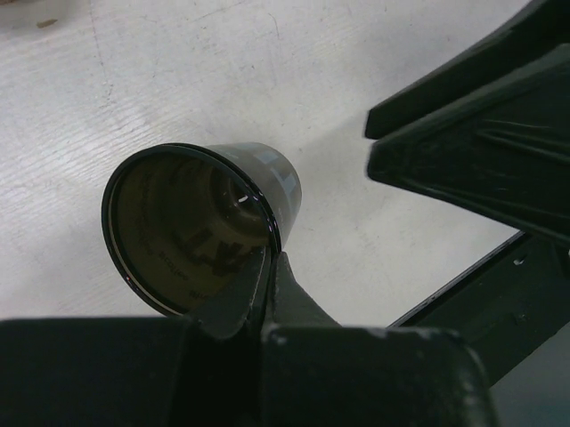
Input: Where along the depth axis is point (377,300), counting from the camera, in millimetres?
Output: 338 mm.
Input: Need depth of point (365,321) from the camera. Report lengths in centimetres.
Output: 33.7 cm.
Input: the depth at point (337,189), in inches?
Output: 12.2 in.
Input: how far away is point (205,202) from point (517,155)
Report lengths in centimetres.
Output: 15.8 cm.
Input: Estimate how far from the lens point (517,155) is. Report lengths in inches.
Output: 4.1 in.
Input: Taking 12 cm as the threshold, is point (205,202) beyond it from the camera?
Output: Yes.
